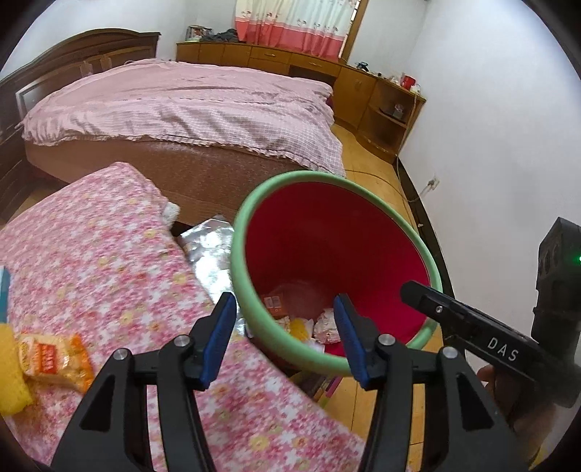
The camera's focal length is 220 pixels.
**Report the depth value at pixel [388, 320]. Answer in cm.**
~26 cm

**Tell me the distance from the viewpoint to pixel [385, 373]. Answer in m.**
~0.06 m

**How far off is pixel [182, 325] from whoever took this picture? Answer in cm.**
~15 cm

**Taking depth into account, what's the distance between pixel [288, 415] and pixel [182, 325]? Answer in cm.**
~10 cm

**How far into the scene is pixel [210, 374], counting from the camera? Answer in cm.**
~7 cm

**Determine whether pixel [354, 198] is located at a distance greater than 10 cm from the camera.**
yep

